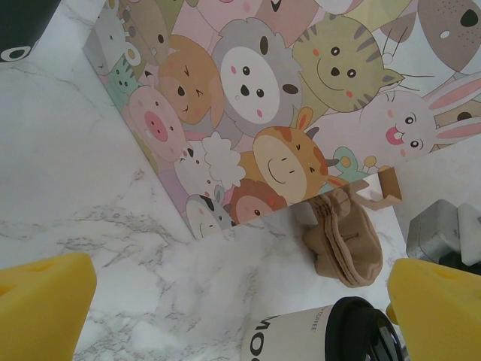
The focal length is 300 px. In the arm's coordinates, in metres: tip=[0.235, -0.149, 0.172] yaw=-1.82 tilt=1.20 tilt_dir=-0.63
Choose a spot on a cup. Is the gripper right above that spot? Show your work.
Cup: at (323, 334)
Where the gripper would land: (78, 308)
Gap right in the picture ~ 0.142 m
Gap up in the picture ~ -0.012 m
Picture right, in the arm's axes = (cos(yaw), sin(yaw)) = (cos(-1.82), sin(-1.82)) = (-0.247, -0.969)
Picture up, in the arm's axes = (-sin(yaw), cos(yaw)) = (0.969, -0.247)
Move = gap right * picture right + gap up * picture up = 0.142 * (-0.247, -0.969) + (-0.012) * (0.969, -0.247) = (-0.047, -0.135) m
Goal = tip + move = (0.235, -0.149) + (-0.047, -0.135) = (0.188, -0.284) m
Distance to move = sqrt((-0.047)**2 + (-0.135)**2) = 0.143 m
Lined up (within 0.02 m)? 0.143 >= 0.02, so no
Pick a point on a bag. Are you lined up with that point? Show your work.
Bag: at (285, 98)
Where the gripper would land: (78, 308)
Gap right in the picture ~ 0.042 m
Gap up in the picture ~ 0.112 m
Picture right, in the arm's axes = (cos(yaw), sin(yaw)) = (cos(-1.82), sin(-1.82)) = (-0.247, -0.969)
Picture up, in the arm's axes = (-sin(yaw), cos(yaw)) = (0.969, -0.247)
Move = gap right * picture right + gap up * picture up = 0.042 * (-0.247, -0.969) + 0.112 * (0.969, -0.247) = (0.098, -0.068) m
Goal = tip + move = (0.235, -0.149) + (0.098, -0.068) = (0.333, -0.217) m
Distance to move = sqrt(0.098**2 + (-0.068)**2) = 0.119 m
Lined up (within 0.02 m)? 0.119 >= 0.02, so no
